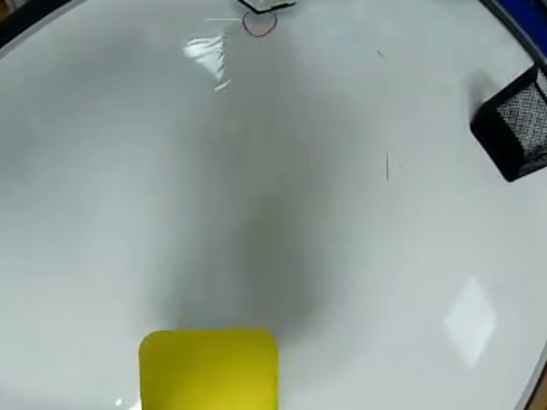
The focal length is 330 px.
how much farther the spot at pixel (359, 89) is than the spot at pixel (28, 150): 0.077 metres
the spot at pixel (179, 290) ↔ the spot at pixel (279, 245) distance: 0.065 metres
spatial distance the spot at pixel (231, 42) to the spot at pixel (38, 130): 0.161 metres
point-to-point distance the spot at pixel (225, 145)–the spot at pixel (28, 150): 0.137 metres
